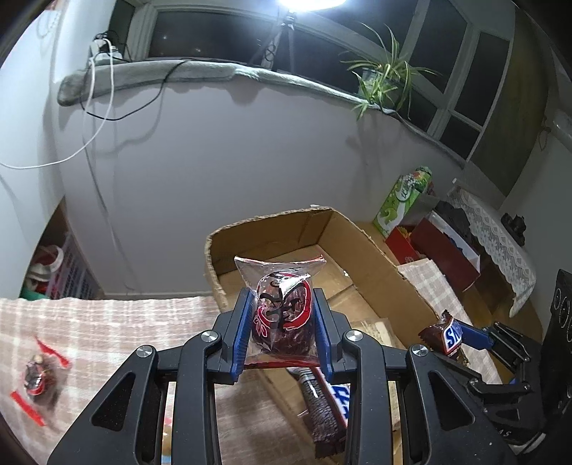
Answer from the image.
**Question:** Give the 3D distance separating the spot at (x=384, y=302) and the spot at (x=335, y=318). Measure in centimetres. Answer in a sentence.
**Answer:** A straight line from the spot at (x=384, y=302) to the spot at (x=335, y=318) would be 17.0 cm long.

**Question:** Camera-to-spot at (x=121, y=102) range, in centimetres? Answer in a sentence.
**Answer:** In camera coordinates, the spot at (x=121, y=102) has a depth of 30.3 cm.

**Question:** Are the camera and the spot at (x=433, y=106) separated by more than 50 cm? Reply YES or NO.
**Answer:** YES.

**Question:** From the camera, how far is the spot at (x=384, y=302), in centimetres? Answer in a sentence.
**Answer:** The spot at (x=384, y=302) lies at roughly 22.5 cm from the camera.

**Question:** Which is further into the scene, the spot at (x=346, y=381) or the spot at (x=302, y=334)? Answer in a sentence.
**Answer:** Ranking the spot at (x=346, y=381) and the spot at (x=302, y=334) by depth, the farther comes out as the spot at (x=302, y=334).

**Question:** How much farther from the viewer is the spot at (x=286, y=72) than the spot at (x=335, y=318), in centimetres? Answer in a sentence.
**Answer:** The range offset of the spot at (x=286, y=72) beyond the spot at (x=335, y=318) is 32.6 cm.

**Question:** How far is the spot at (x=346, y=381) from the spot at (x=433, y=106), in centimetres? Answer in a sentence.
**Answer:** distance from the spot at (x=346, y=381) to the spot at (x=433, y=106) is roughly 215.2 cm

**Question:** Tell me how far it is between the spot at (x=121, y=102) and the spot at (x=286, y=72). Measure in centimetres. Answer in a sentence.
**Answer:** The spot at (x=121, y=102) and the spot at (x=286, y=72) are 38.3 cm apart.

